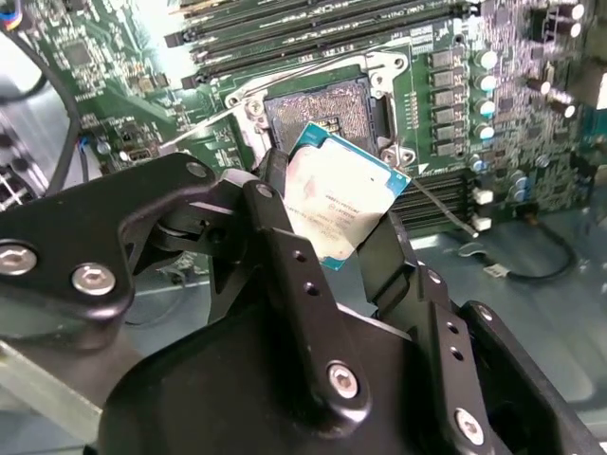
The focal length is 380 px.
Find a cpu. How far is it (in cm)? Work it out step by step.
Pixel: (342, 210)
Endpoints: (289, 160), (375, 227)
Span in the image = sqrt((375 - 289)^2 + (227 - 160)^2) = 109 px
True span: about 4.6 cm
Depth = focal length * true span / span in the image = 380 * 4.6 / 109 = 16.0 cm
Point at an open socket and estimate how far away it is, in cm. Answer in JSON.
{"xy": [322, 104], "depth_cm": 21.4}
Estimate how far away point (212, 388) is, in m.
0.060
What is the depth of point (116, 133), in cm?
22.9
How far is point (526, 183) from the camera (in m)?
0.235
